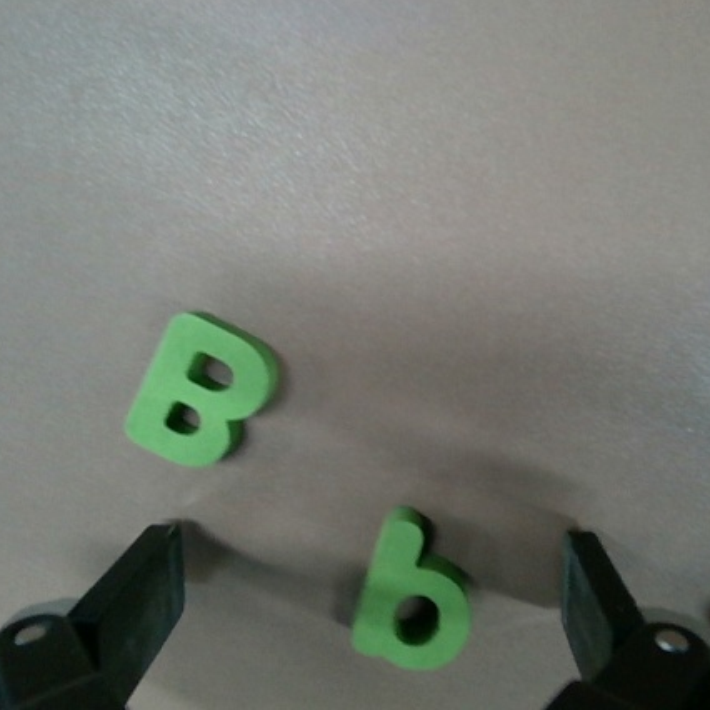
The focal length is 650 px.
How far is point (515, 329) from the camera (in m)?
0.141
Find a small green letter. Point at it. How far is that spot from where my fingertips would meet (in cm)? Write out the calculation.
Where the fingertips would meet: at (373, 561), depth: about 16.4 cm
Small green letter: at (414, 610), depth: about 14.9 cm
Forward = object depth - fingertip depth = 14.9 - 16.4 = -1.5 cm
Right of the fingertips: about 1.0 cm
Down from the fingertips: about 0.6 cm
Distance = sqrt(forward^2 + right^2 + down^2) = sqrt((-1.5)^2 + 1.0^2 + 0.6^2) = 1.9 cm
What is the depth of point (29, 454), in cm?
14.7
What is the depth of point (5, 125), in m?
0.139
